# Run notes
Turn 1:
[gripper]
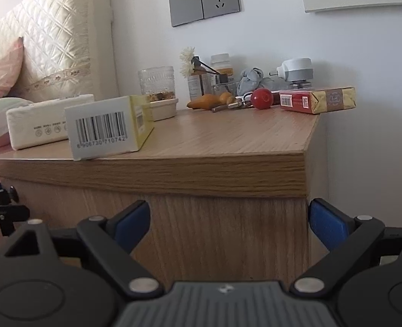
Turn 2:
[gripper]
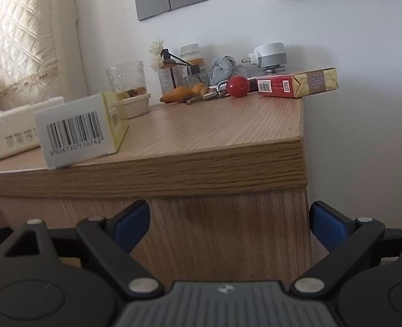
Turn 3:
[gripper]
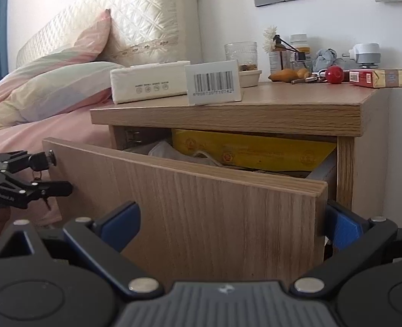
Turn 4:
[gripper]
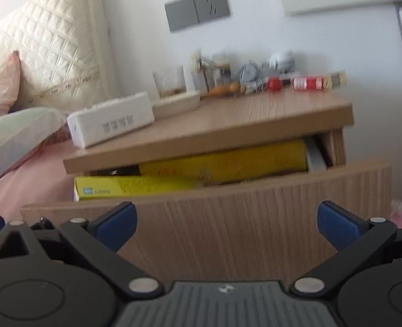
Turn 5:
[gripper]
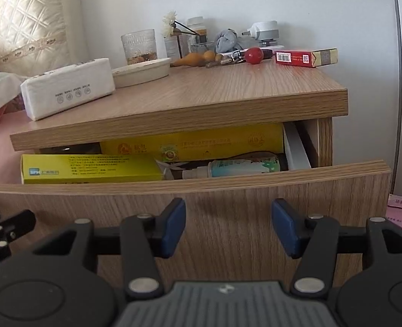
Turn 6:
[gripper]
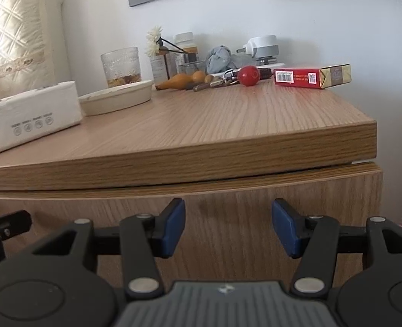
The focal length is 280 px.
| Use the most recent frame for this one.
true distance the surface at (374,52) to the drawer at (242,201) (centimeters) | 56 |
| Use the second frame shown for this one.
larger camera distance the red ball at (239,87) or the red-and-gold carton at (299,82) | red ball |
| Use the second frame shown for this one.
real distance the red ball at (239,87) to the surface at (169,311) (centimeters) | 33 |
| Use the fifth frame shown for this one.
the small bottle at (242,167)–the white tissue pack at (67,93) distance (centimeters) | 26 |
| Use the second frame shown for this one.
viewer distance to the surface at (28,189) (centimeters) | 20 |
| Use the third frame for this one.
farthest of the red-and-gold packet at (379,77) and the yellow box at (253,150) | yellow box |
